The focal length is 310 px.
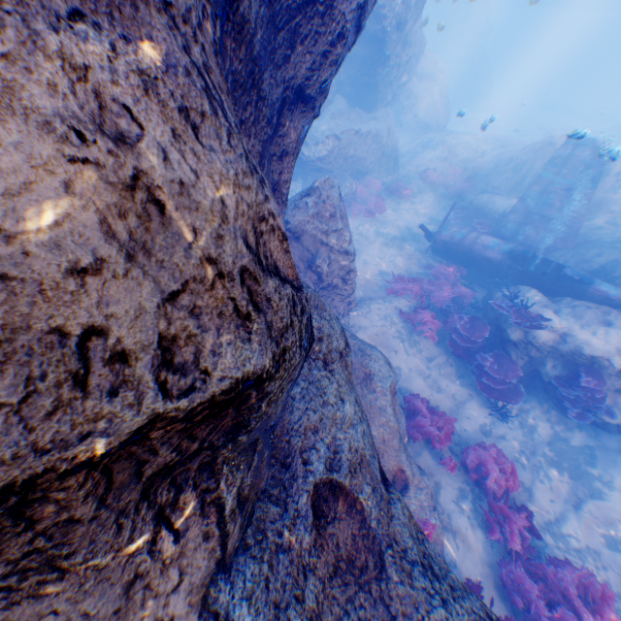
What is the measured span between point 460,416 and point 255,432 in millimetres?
8659

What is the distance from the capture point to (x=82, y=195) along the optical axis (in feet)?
3.98

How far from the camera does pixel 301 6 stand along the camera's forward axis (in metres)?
3.81

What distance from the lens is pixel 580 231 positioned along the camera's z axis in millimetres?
12516

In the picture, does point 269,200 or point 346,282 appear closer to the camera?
point 269,200

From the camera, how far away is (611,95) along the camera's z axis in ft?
260

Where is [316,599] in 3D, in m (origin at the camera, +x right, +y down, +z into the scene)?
(0.05, 2.12, 2.28)

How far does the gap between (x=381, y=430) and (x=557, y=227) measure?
1175 cm

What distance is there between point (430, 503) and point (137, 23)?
764 centimetres

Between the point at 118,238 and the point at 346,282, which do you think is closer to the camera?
the point at 118,238

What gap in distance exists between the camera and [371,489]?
10.1ft

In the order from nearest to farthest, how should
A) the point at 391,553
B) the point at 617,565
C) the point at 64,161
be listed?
the point at 64,161
the point at 391,553
the point at 617,565

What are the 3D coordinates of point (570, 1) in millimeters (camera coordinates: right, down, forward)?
(37643, -44820, 45031)

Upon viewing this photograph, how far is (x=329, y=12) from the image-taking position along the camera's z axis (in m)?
4.13

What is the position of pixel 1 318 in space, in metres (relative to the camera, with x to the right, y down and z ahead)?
(-1.12, 0.03, 1.12)

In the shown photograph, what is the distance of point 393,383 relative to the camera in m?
6.57

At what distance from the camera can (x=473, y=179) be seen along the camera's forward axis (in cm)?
1809

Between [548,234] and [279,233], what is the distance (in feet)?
46.5

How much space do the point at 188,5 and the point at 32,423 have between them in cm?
232

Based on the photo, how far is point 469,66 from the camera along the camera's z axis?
4300 cm

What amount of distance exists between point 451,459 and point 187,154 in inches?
338

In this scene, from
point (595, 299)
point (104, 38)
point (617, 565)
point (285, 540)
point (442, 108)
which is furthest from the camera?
point (442, 108)
